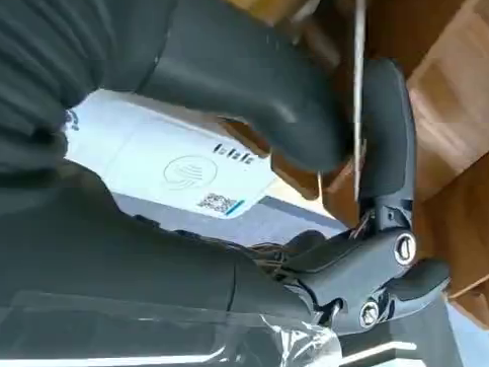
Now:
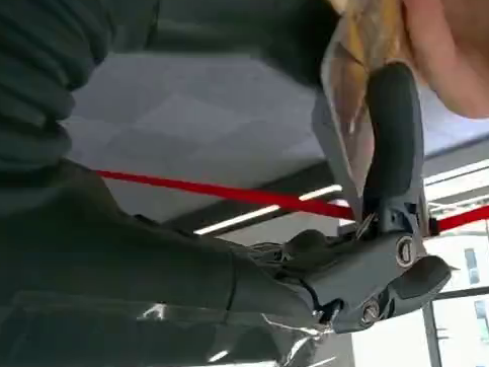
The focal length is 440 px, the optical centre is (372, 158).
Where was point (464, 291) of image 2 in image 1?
out of view
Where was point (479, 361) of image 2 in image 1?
out of view
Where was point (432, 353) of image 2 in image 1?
out of view
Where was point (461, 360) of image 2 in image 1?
out of view
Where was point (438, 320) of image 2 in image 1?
out of view
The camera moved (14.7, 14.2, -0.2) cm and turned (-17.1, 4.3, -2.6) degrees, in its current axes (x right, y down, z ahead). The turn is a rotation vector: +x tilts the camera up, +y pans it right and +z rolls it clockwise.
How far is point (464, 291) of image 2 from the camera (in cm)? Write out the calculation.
In image 1: out of view, so can't triangulate
Depth ≈ 376.3 cm
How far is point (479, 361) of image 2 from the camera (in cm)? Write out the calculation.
In image 1: out of view, so can't triangulate
Depth ≈ 346.5 cm
